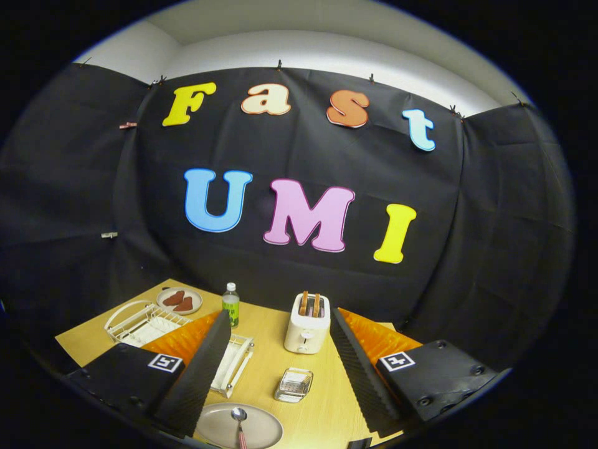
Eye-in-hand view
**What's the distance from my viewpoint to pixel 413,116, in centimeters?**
73.8 centimeters

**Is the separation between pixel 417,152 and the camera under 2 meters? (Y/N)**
Y

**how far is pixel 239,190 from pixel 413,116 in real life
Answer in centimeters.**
92.5 centimeters

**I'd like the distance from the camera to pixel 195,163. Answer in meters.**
0.800 meters

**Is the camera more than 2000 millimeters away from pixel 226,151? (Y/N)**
N

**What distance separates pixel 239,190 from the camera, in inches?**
31.7 inches

